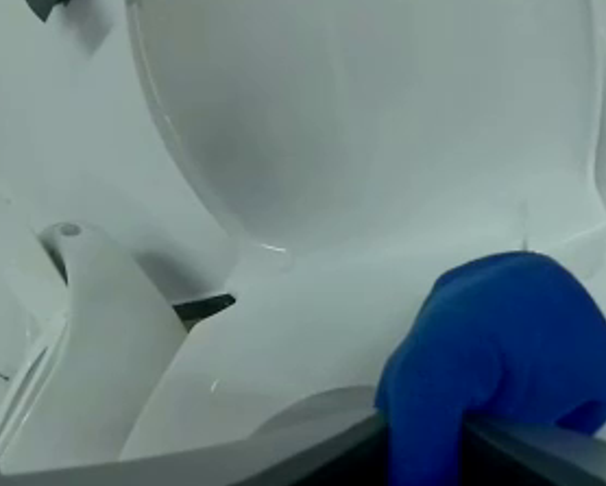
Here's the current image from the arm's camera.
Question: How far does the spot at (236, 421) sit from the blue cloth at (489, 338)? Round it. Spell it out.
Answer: twenty centimetres

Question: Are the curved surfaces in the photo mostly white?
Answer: Yes, they are mostly white.

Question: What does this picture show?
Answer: A blue cloth held by a dark gripper against smooth, glossy white surfaces that look like a toilet with its lid raised.

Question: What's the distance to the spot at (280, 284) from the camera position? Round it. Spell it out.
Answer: twenty-six centimetres

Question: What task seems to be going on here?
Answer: Wiping a bathroom fixture clean

